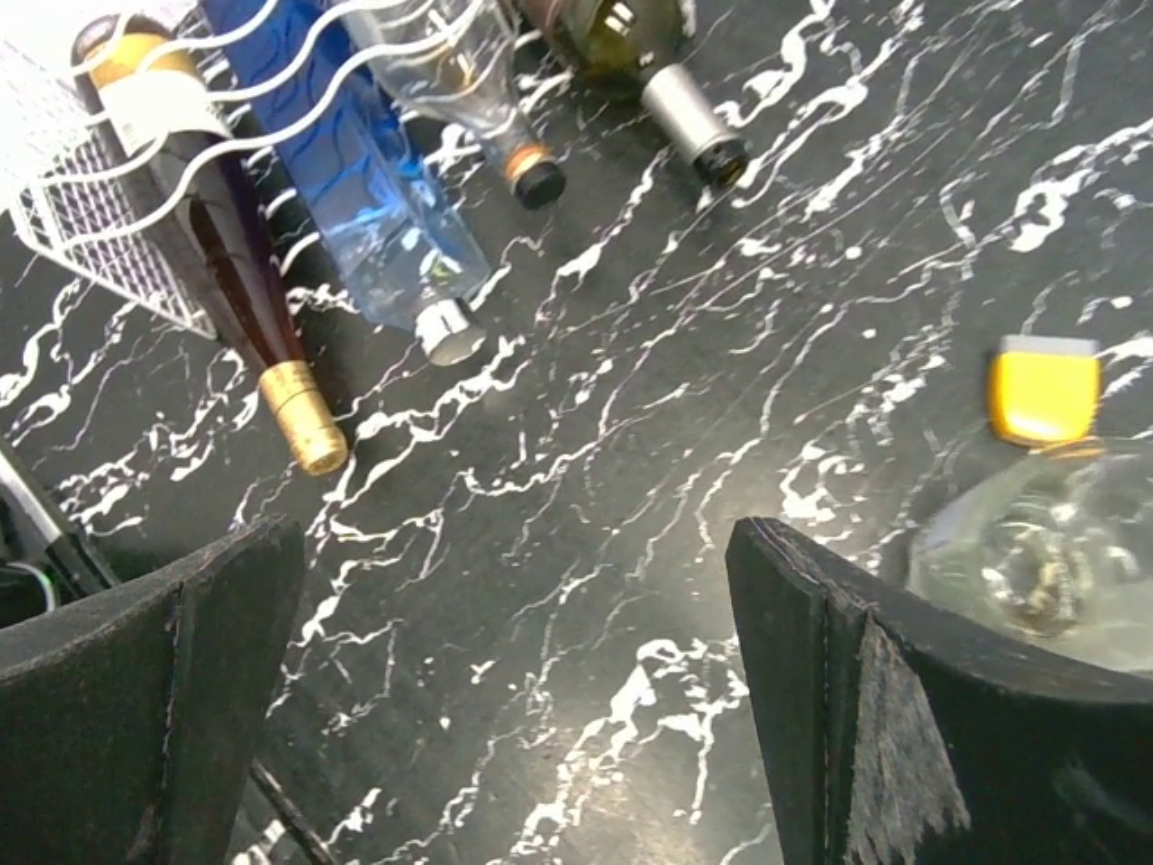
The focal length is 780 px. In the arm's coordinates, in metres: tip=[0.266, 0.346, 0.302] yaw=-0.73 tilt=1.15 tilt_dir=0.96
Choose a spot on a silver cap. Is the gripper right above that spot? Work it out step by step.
Silver cap: at (447, 332)
Spot straight below the gripper: (668, 609)
Error right in the picture ≈ -0.105 m
Error up in the picture ≈ 0.142 m
Picture right, in the arm's axes = (cos(yaw), sin(yaw)) = (cos(-0.73), sin(-0.73)) = (0.745, -0.667)
Picture up, in the arm's axes = (-sin(yaw), cos(yaw)) = (0.667, 0.745)
Move = error right · picture right + error up · picture up = -0.105 · (0.745, -0.667) + 0.142 · (0.667, 0.745) = (0.016, 0.176) m
Goal = tip + move = (0.266, 0.346) + (0.016, 0.176) = (0.282, 0.522) m
Distance to move = √(0.016² + 0.176²) = 0.177 m
Lined up (within 0.02 m)? 0.177 ≥ 0.02, so no
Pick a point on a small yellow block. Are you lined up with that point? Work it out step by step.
Small yellow block: at (1047, 382)
Spot straight below the gripper: (668, 609)
Error right in the picture ≈ 0.194 m
Error up in the picture ≈ 0.104 m
Picture right, in the arm's axes = (cos(yaw), sin(yaw)) = (cos(-0.73), sin(-0.73)) = (0.745, -0.667)
Picture up, in the arm's axes = (-sin(yaw), cos(yaw)) = (0.667, 0.745)
Move = error right · picture right + error up · picture up = 0.194 · (0.745, -0.667) + 0.104 · (0.667, 0.745) = (0.214, -0.052) m
Goal = tip + move = (0.266, 0.346) + (0.214, -0.052) = (0.480, 0.294) m
Distance to move = √(0.214² + (-0.052)²) = 0.220 m
Lined up (within 0.02 m)? 0.220 ≥ 0.02, so no
